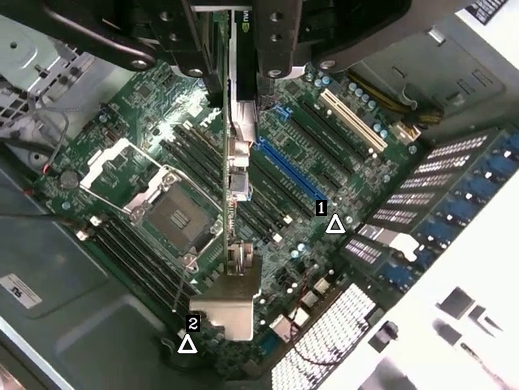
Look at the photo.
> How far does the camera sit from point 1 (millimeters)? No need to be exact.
Roughly 336 millimetres.
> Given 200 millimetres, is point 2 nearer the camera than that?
No.
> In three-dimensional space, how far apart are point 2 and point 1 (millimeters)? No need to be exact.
Roughly 201 millimetres.
